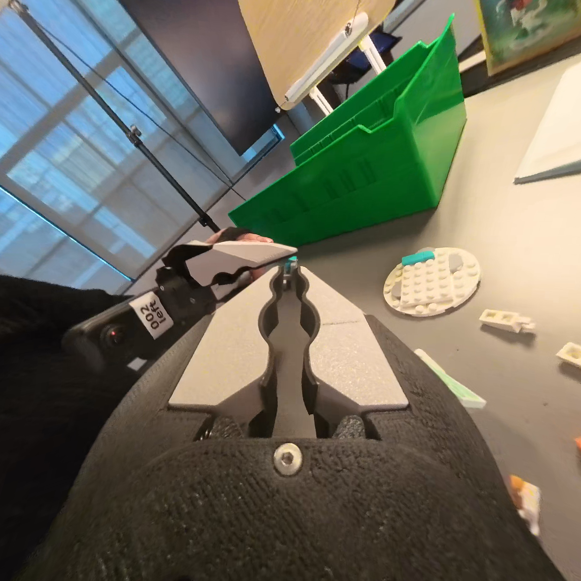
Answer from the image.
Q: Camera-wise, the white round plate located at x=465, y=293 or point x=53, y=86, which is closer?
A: the white round plate located at x=465, y=293
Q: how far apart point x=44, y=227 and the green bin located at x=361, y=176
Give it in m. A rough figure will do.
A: about 3.20 meters
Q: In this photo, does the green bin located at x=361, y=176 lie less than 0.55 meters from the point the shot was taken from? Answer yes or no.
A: yes
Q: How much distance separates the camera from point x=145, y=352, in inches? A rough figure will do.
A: about 8 inches
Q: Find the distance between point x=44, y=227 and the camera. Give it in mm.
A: about 2303 millimeters
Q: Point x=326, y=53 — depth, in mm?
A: about 375 millimeters
